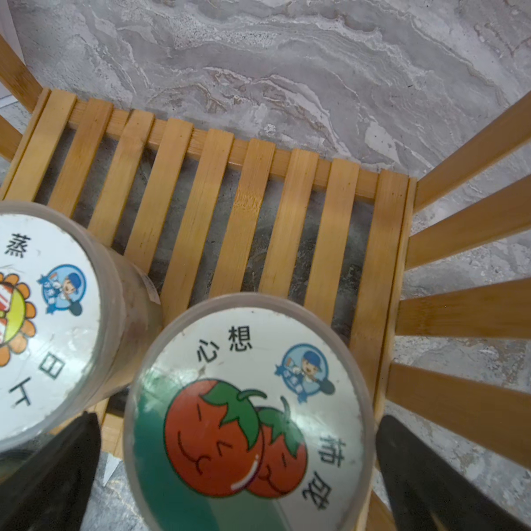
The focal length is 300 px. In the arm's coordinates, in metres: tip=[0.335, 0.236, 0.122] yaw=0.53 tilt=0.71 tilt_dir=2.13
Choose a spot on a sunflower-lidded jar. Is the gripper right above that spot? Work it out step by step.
Sunflower-lidded jar: pixel (19, 317)
Spot straight below the gripper: (239, 428)
Gap right in the image ≈ -0.078 m
Gap up in the image ≈ 0.033 m
Image right, in the arm's axes = (cos(yaw), sin(yaw)) = (cos(0.53), sin(0.53)) = (0.863, 0.506)
Image up, in the arm's axes = (-sin(yaw), cos(yaw)) = (-0.506, 0.863)
Move = gap right × image right + gap up × image up = -0.078 × (0.863, 0.506) + 0.033 × (-0.506, 0.863) = (-0.084, -0.011) m
Target = tip + move = (0.335, 0.236) + (-0.084, -0.011) = (0.251, 0.225) m
Distance to move = √((-0.084)² + (-0.011)²) = 0.085 m
Lined up (within 0.02 m)? 0.085 ≥ 0.02, so no
